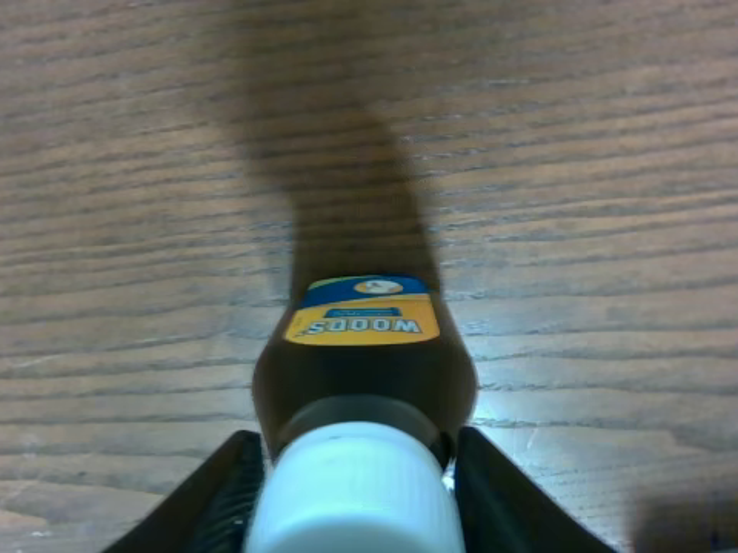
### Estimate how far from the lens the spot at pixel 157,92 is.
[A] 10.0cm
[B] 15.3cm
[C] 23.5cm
[B]

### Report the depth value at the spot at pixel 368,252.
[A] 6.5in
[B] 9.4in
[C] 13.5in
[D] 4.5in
[A]

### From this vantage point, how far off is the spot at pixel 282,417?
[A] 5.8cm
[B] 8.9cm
[B]

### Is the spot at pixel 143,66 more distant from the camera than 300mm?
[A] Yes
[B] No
[B]

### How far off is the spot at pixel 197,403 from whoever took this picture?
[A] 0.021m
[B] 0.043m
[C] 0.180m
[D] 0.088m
[C]

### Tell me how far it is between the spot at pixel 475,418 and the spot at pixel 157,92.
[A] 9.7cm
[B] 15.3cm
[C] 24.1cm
[B]

